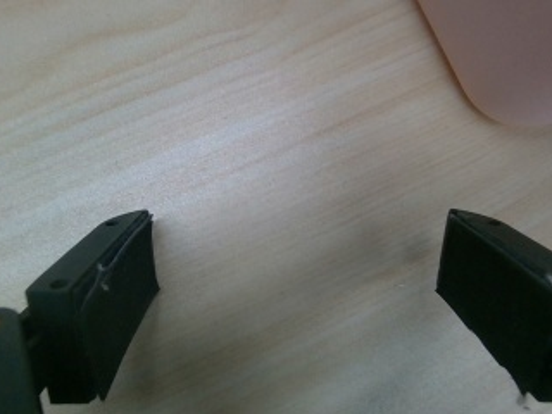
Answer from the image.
- the spot at pixel (520,149) distance to camera: 13.0cm.
- depth reading for the box at (532,61): 10.3cm.
- the spot at pixel (497,126) to the box at (532,61) dist: 2.9cm.
- 3D dist the spot at pixel (390,257) to the spot at pixel (520,149): 6.1cm.
- camera depth of the spot at pixel (366,276): 11.4cm.
